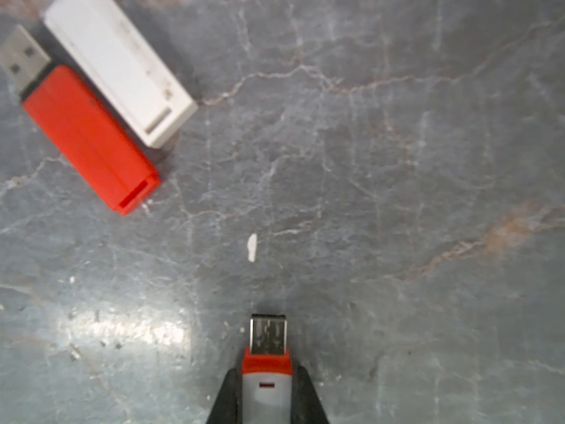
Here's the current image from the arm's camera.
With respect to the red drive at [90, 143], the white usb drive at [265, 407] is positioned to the right in the frame.
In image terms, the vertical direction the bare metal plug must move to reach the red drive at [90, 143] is up.
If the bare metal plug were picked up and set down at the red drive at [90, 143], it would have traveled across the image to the left.
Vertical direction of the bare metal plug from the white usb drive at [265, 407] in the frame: up
